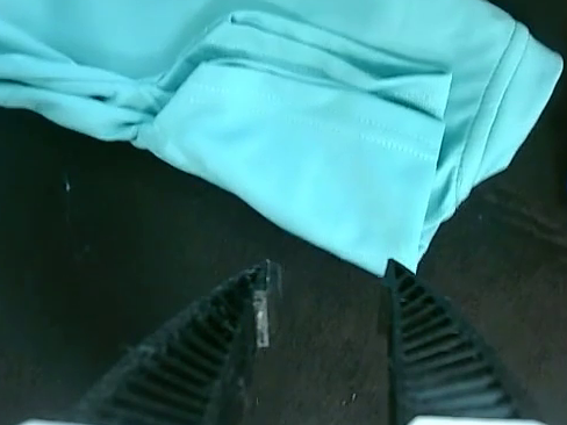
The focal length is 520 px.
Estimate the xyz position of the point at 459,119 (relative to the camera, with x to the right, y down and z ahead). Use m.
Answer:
(0.081, -0.043, 0.237)

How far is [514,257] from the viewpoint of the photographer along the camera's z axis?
26.0cm

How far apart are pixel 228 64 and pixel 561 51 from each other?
0.502ft

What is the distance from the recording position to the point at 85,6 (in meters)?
0.231

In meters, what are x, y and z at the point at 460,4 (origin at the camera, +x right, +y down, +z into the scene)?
(0.079, -0.093, 0.228)

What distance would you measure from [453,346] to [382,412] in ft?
0.671

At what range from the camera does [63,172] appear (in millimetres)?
252

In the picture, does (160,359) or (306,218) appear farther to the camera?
(306,218)

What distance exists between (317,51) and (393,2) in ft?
0.129

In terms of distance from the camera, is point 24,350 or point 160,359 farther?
point 24,350

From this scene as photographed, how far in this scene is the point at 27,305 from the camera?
0.269m

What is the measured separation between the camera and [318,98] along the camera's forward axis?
0.768ft

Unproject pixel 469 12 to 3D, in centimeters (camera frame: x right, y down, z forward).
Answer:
(8.3, -8.9, 22.9)

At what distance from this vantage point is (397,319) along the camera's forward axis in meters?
0.109

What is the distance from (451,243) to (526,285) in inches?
1.84

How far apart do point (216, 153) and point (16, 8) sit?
0.104 m

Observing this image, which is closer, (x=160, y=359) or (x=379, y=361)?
(x=160, y=359)

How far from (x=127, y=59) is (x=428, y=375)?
19.8 cm

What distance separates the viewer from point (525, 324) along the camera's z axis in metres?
0.269

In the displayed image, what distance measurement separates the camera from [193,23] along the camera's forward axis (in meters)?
0.233

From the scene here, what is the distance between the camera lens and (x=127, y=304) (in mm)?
269
